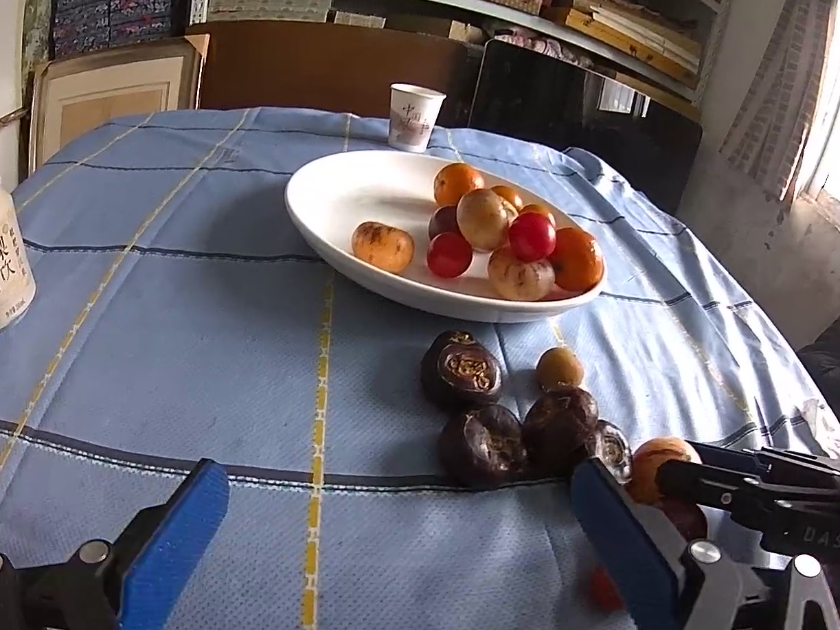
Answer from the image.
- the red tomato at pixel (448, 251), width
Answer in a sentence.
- From the image, the width of the red tomato at pixel (448, 251) is estimated at 31 mm.
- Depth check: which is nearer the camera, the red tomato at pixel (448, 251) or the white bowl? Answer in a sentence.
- When the red tomato at pixel (448, 251) and the white bowl are compared by distance to the camera, the closer is the red tomato.
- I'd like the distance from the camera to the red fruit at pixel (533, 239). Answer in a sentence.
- The distance between the lens and the red fruit at pixel (533, 239) is 250 mm.
